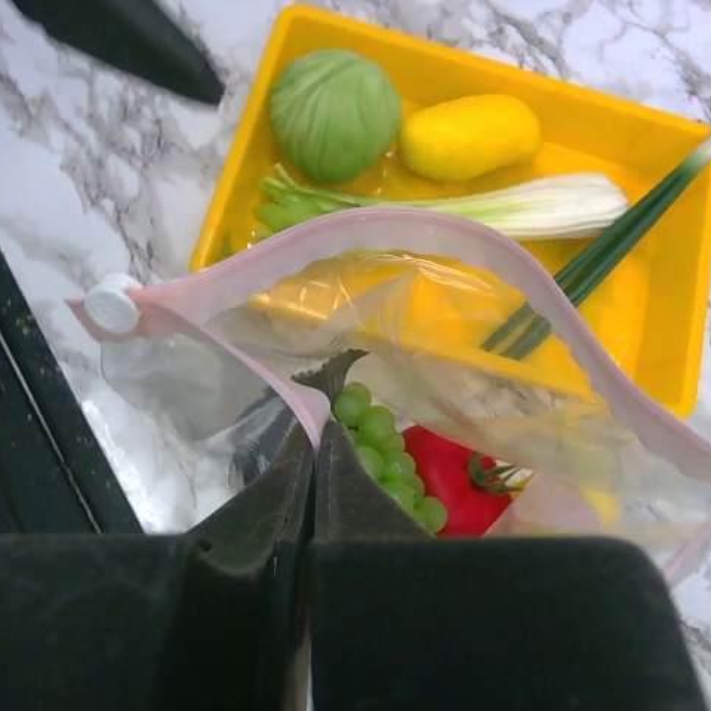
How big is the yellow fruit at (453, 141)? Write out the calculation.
True span ≈ 11.2 cm
Edge pixels: (400, 158), (534, 117)
Apparent span = √((534 - 400)² + (158 - 117)²) = 140 px
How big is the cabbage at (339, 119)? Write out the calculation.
True span ≈ 9.1 cm
Edge pixels: (294, 63), (374, 162)
Apparent span = √((374 - 294)² + (162 - 63)²) = 127 px
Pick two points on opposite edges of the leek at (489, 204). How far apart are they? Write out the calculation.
True span ≈ 28.2 cm
Edge pixels: (270, 198), (627, 208)
Apparent span = √((627 - 270)² + (208 - 198)²) = 357 px
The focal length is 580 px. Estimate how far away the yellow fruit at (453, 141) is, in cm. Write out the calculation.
Distance from the camera = focal length × true span / apparent span = 580 × 11.2 / 140 = 46.4 cm
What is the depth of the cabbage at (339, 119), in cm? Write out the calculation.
Distance from the camera = focal length × true span / apparent span = 580 × 9.1 / 127 = 41.6 cm
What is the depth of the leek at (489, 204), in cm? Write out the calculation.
Distance from the camera = focal length × true span / apparent span = 580 × 28.2 / 357 = 45.8 cm
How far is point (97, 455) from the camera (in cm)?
43.0
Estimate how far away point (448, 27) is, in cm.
53.5
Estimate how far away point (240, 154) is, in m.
0.42
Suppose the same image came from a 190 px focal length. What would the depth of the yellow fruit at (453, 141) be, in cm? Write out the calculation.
Distance from the camera = focal length × true span / apparent span = 190 × 11.2 / 140 = 15.2 cm
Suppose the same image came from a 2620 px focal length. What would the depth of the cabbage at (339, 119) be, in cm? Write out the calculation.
Distance from the camera = focal length × true span / apparent span = 2620 × 9.1 / 127 = 187.7 cm
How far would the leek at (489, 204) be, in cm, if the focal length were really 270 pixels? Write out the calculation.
Distance from the camera = focal length × true span / apparent span = 270 × 28.2 / 357 = 21.3 cm
